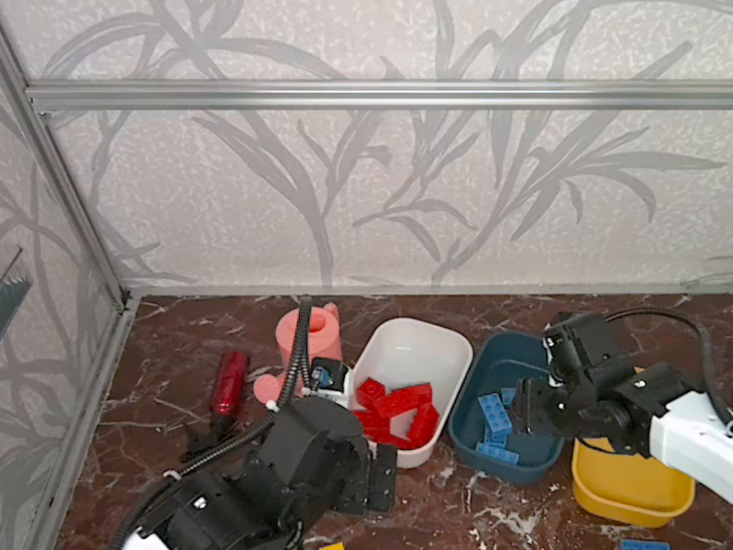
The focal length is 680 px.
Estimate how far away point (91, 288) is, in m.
1.198
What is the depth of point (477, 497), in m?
0.973
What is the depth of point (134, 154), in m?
1.052
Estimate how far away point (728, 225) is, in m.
1.175
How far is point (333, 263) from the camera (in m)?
1.228
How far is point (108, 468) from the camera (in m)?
1.005
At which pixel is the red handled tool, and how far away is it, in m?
(229, 379), 1.063 m
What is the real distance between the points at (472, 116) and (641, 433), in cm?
60.4
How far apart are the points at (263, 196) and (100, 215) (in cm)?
28.0
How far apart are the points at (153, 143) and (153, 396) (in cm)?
39.5
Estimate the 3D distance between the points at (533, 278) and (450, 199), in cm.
24.1
